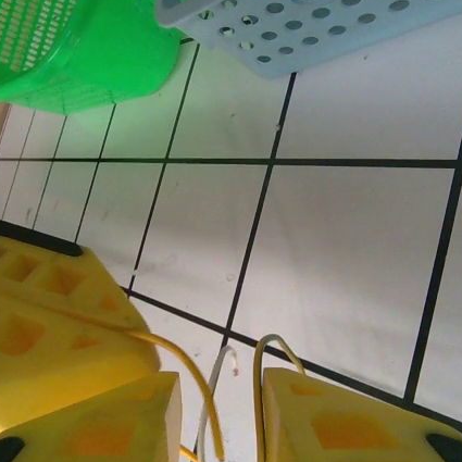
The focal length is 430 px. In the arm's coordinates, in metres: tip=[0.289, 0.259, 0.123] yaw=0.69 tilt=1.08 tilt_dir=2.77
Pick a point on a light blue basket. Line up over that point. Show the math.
Light blue basket: at (349, 9)
Going straight down, the gripper lands at: (410, 400)
Gap right in the image: about 0.021 m (measured parallel to the ground, though from here the point appears left of the landing spot)
Gap up in the image: about 0.162 m
Image right, in the arm's axes = (cos(yaw), sin(yaw)) = (cos(0.69), sin(0.69)) = (0.771, 0.637)
Image up, in the arm's axes = (-sin(yaw), cos(yaw)) = (-0.637, 0.771)
Move = gap right * image right + gap up * image up = 0.021 * (0.771, 0.637) + 0.162 * (-0.637, 0.771) = (-0.087, 0.138) m
Target = tip + move = (0.289, 0.259) + (-0.087, 0.138) = (0.202, 0.397) m
Length of the move = sqrt((-0.087)^2 + 0.138^2) = 0.163 m
Lined up before the move (within 0.02 m)? 0.163 >= 0.02, so no
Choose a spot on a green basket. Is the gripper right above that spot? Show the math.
Green basket: at (66, 39)
Going straight down, the gripper lands at: (410, 400)
Gap right in the image: about -0.122 m
Gap up in the image: about 0.204 m
Image right, in the arm's axes = (cos(yaw), sin(yaw)) = (cos(0.69), sin(0.69)) = (0.771, 0.637)
Image up, in the arm's axes = (-sin(yaw), cos(yaw)) = (-0.637, 0.771)
Move = gap right * image right + gap up * image up = -0.122 * (0.771, 0.637) + 0.204 * (-0.637, 0.771) = (-0.224, 0.080) m
Target = tip + move = (0.289, 0.259) + (-0.224, 0.080) = (0.065, 0.339) m
Length of the move = sqrt((-0.224)^2 + 0.080^2) = 0.238 m
Lined up (within 0.02 m)? 0.238 >= 0.02, so no
